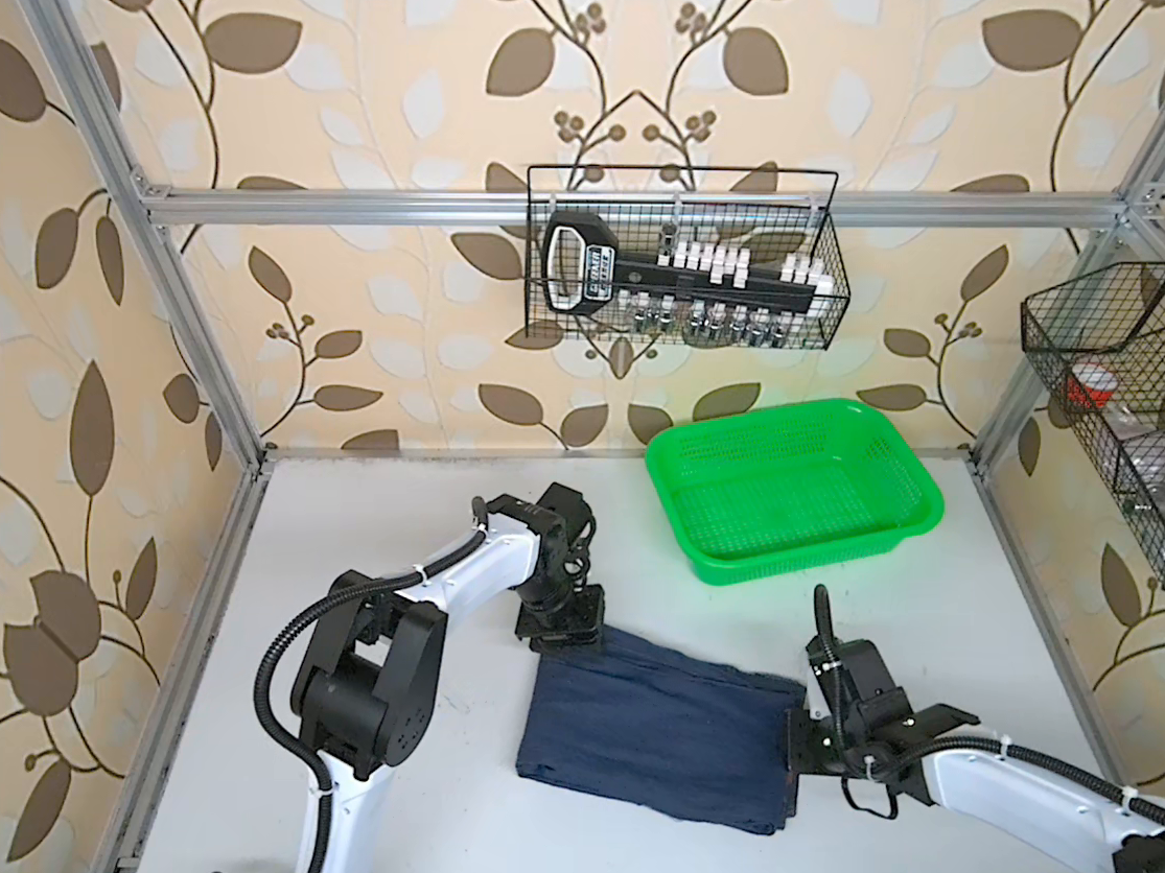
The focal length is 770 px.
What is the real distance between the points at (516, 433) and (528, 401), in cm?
6.5
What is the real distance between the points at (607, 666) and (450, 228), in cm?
58.9
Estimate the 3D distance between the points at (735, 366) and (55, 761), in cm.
98.8
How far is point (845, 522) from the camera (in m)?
1.14
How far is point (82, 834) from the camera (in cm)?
85.7
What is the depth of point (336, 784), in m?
0.59
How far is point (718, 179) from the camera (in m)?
0.91
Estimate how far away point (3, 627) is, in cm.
74.2
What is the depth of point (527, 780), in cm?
88.3
